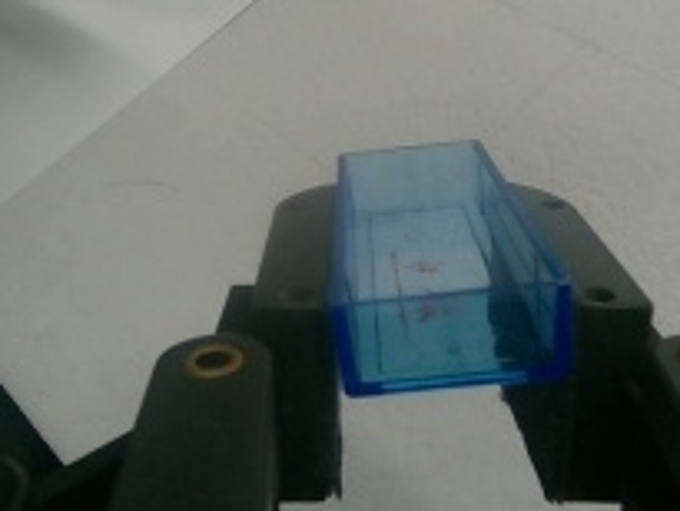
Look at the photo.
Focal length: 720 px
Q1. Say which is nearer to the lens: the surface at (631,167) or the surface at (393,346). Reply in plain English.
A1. Looks like the surface at (393,346).

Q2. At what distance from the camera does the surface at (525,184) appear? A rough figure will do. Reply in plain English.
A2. The surface at (525,184) sits about 208 millimeters away.

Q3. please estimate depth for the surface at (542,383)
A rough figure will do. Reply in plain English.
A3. About 79 millimeters from the camera.

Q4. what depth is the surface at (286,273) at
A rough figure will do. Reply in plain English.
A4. Roughly 84 millimeters.

